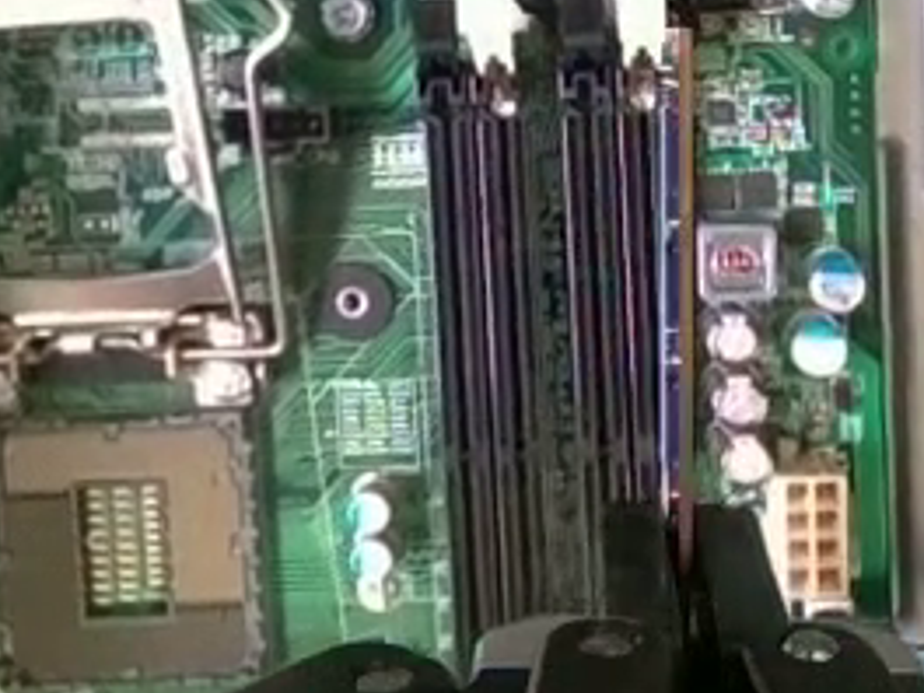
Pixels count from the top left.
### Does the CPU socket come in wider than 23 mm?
Yes

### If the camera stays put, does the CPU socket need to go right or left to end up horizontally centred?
Right

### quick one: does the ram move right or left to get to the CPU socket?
Left

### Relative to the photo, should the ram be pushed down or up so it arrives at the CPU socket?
Down

